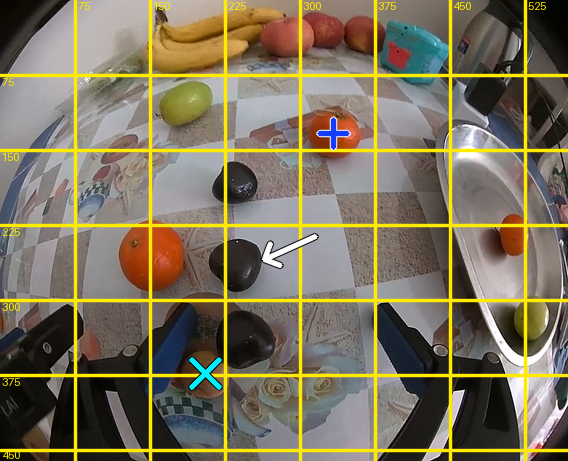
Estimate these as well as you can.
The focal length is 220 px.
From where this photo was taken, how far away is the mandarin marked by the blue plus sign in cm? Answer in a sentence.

It's roughly 12.4 cm from the lens.

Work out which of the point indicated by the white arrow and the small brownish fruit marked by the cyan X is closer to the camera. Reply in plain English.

The small brownish fruit marked by the cyan X, I think.

